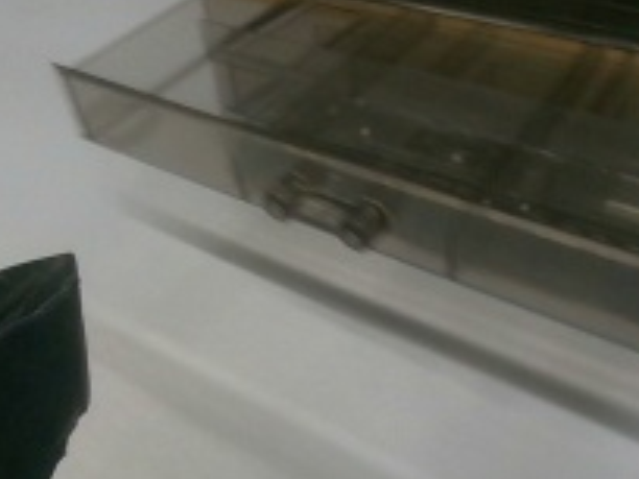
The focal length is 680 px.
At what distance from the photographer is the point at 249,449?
0.226 m

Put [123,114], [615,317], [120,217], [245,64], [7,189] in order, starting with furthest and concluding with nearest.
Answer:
1. [7,189]
2. [120,217]
3. [245,64]
4. [123,114]
5. [615,317]

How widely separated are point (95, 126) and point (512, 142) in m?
0.144

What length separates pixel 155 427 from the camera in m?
0.235

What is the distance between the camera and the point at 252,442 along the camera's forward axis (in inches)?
8.98

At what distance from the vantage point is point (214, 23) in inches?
11.11

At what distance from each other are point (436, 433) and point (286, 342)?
0.067m

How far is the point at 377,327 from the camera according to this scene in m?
0.262

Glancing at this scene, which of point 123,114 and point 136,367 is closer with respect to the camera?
point 123,114

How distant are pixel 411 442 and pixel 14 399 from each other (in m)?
0.172

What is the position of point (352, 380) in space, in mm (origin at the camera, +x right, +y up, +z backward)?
(12, -51, -244)

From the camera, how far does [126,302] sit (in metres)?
0.284

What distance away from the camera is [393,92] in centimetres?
24.7

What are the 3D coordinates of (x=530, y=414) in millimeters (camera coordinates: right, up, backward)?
(72, -59, -227)

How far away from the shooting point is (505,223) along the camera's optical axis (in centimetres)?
15.9

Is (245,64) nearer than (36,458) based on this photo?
No

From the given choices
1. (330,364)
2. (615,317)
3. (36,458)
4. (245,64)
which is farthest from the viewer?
(245,64)

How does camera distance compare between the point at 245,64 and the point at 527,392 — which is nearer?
the point at 527,392

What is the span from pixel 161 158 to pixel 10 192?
15.8 cm

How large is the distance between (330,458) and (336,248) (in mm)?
103

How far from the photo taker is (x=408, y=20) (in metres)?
0.241

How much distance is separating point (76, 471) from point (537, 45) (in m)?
0.206

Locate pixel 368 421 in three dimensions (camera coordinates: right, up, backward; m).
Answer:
(0.017, -0.062, -0.231)
